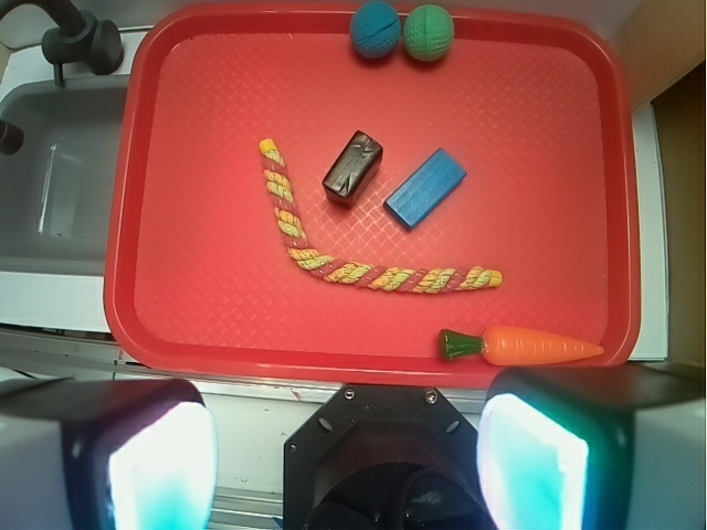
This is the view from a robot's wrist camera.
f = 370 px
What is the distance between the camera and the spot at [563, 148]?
0.297 m
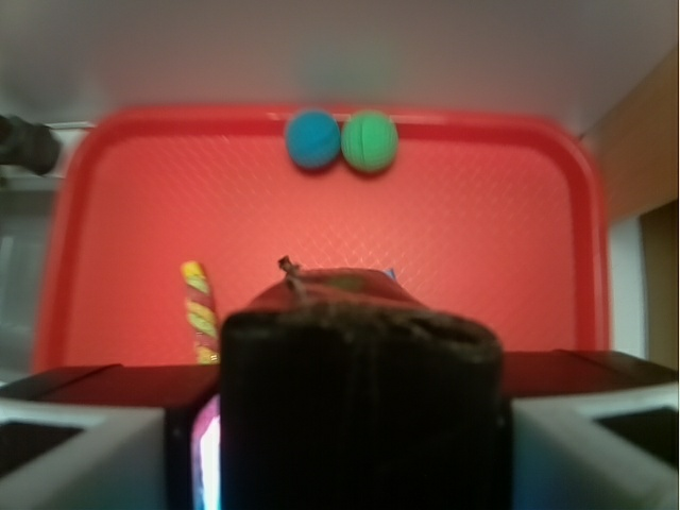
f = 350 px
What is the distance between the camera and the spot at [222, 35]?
0.228 m
